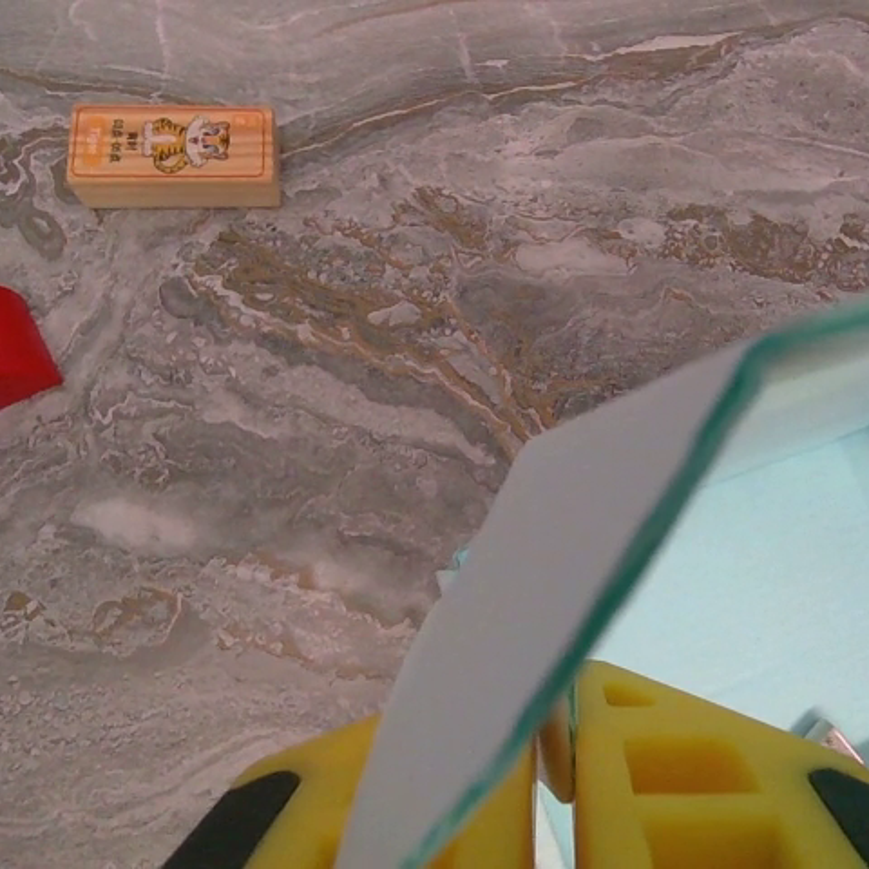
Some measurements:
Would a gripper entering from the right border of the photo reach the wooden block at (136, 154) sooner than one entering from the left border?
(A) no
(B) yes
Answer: A
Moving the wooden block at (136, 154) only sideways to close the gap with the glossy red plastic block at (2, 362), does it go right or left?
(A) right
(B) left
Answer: B
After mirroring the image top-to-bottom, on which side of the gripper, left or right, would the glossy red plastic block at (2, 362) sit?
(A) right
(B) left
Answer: B
